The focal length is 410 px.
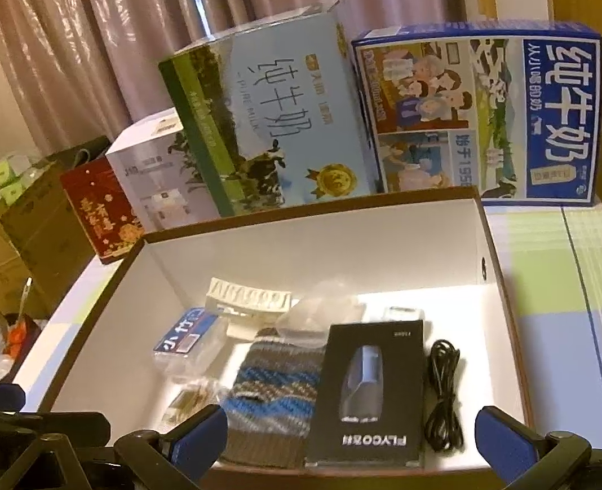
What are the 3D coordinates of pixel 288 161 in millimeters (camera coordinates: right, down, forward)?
(-16, -99, 492)

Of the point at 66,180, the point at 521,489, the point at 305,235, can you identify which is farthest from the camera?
the point at 66,180

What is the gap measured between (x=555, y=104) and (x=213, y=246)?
0.400 m

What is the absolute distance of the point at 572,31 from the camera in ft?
1.101

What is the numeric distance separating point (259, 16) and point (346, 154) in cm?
102.3

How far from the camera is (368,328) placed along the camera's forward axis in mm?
335

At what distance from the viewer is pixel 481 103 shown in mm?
424

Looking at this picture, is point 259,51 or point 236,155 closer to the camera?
point 259,51

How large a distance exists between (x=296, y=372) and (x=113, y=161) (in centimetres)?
38.7

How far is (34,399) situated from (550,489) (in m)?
0.584

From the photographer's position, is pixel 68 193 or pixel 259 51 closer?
pixel 259 51

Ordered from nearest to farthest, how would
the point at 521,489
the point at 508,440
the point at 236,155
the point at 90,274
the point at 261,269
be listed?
1. the point at 521,489
2. the point at 508,440
3. the point at 261,269
4. the point at 236,155
5. the point at 90,274

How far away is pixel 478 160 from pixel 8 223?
1.175 m

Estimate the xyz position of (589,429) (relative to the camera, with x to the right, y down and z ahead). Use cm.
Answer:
(21.9, 13.4, 24.3)

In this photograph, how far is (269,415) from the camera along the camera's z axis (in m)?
0.317

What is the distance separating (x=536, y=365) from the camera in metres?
0.306

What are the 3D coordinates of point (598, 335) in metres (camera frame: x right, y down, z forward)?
(0.266, 0.073, 0.305)

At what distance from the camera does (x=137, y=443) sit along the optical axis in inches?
3.20

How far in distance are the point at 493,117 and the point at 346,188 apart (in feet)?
0.635

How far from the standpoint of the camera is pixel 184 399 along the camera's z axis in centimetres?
35.1

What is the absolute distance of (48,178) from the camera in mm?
1209

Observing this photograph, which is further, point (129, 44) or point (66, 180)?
point (129, 44)

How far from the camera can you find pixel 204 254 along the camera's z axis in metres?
0.431
